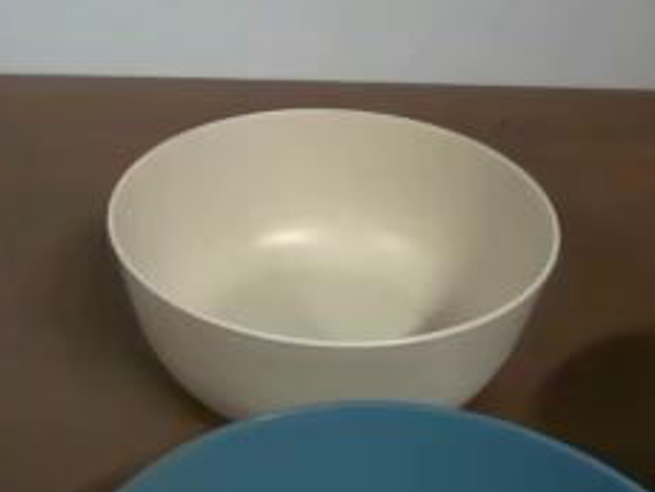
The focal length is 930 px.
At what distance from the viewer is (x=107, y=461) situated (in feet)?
1.088

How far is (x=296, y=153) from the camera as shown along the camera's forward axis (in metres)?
0.427

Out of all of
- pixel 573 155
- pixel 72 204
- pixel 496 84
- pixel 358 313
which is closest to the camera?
pixel 358 313

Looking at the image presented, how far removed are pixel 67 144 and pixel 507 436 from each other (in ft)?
1.178

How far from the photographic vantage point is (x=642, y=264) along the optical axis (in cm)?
46.0

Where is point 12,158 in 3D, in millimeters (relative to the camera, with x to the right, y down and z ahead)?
(-182, -50, 520)

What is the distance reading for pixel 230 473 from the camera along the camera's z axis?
0.254m

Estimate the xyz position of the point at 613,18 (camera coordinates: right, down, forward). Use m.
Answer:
(0.186, -0.149, 0.615)

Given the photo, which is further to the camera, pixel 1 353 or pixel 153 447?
pixel 1 353

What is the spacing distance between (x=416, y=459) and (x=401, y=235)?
18.0 centimetres

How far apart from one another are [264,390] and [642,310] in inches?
7.93

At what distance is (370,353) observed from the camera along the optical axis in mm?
295

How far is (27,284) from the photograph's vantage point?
0.419 metres

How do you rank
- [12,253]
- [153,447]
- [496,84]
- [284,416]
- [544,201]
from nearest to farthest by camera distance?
[284,416]
[153,447]
[544,201]
[12,253]
[496,84]

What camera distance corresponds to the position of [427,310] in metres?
0.412

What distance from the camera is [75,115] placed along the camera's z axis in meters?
0.571

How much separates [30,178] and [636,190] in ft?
1.090

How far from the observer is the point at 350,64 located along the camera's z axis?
62.7 cm

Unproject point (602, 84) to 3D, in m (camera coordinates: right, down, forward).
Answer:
(0.184, -0.110, 0.641)

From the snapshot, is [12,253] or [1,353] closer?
[1,353]

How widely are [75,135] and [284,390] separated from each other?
0.303 m
